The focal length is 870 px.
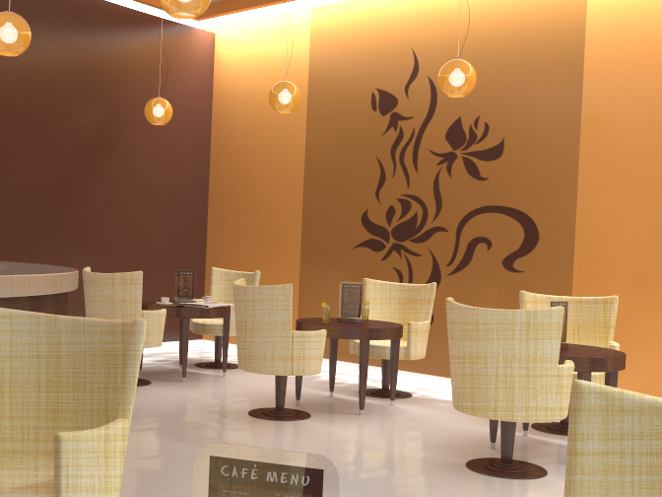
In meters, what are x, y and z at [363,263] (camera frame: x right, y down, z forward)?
(0.33, 0.16, 9.02)

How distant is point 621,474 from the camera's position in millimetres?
1941

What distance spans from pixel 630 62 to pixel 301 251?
3864 millimetres

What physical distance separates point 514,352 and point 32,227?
5.38 metres

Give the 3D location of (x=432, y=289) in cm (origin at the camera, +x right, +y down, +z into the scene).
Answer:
(90, 36, 781)

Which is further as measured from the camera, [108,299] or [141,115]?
[141,115]

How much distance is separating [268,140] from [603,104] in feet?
12.6

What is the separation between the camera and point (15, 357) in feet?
10.6

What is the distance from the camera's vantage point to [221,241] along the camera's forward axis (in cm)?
1036

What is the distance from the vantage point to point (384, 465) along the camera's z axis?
5227 mm

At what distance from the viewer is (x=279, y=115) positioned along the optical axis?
9816 mm

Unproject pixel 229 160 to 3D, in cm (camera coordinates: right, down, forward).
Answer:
(-121, -104, 1031)

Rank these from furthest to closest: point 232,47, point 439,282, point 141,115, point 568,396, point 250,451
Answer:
1. point 232,47
2. point 141,115
3. point 439,282
4. point 568,396
5. point 250,451

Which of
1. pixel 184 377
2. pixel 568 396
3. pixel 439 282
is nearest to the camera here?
pixel 568 396

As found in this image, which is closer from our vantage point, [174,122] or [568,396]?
[568,396]

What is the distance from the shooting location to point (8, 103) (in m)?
8.18

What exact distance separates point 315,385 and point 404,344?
3.24 ft

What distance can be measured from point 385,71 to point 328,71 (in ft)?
2.47

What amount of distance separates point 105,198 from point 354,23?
322cm

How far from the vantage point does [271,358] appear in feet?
20.6

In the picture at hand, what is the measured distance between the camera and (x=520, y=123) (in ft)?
26.1

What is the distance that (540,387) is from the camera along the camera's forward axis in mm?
4988

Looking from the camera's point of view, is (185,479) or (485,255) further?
(485,255)
